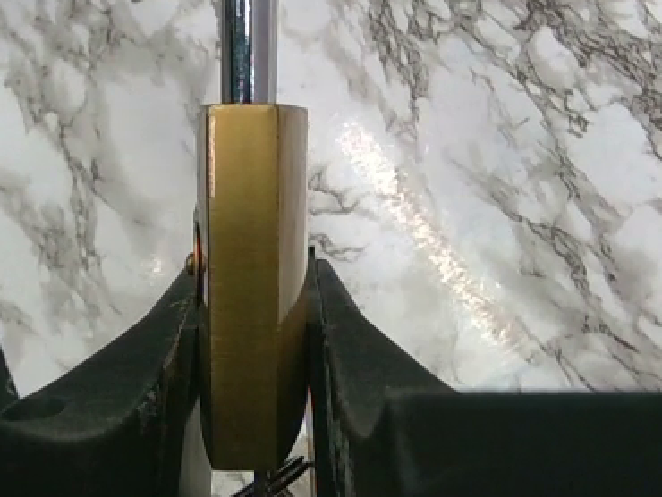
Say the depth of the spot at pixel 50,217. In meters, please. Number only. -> 0.437
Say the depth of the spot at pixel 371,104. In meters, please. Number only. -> 0.410
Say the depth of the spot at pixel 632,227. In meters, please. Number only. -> 0.368
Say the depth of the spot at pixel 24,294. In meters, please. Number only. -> 0.428
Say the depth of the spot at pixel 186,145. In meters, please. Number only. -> 0.428
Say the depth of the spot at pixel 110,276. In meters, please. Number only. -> 0.419
